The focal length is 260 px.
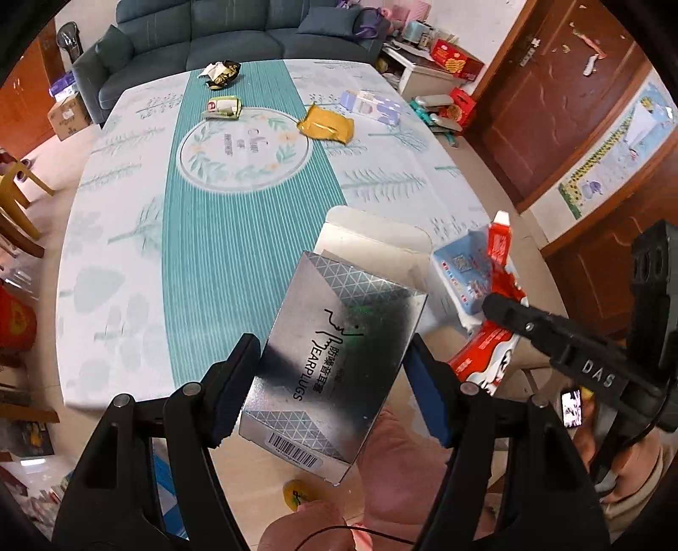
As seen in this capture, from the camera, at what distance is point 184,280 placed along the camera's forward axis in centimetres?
27.9

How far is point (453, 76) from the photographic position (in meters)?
1.65

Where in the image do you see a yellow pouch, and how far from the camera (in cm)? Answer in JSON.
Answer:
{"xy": [326, 123], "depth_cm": 42.4}

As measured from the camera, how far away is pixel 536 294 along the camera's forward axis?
56.76 inches

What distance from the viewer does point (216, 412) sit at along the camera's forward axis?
68 mm

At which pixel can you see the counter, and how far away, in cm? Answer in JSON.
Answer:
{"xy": [127, 254], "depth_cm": 27.4}

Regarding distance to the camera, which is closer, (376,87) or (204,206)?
(204,206)

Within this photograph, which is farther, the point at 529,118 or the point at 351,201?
the point at 529,118

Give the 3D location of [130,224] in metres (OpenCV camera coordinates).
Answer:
(-0.296, -0.064, 0.292)

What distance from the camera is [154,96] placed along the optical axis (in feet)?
1.41

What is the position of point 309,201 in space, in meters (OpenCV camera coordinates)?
(-0.035, -0.095, 0.363)

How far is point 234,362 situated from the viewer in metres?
0.09

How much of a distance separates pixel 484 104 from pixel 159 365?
286.9cm

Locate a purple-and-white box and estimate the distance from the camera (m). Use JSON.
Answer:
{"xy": [373, 106], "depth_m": 0.483}

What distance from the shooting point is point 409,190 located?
421mm

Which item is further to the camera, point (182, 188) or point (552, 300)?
point (552, 300)

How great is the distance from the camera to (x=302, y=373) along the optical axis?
0.11m

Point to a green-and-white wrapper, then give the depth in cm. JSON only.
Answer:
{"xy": [223, 106], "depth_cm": 40.0}

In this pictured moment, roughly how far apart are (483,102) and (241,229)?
267.6cm

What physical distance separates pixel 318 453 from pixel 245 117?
20.79 inches

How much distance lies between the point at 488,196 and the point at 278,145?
1943 millimetres

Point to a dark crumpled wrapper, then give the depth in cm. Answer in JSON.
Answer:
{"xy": [221, 79], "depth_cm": 43.8}

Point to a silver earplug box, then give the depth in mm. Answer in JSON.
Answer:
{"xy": [339, 360], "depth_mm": 105}
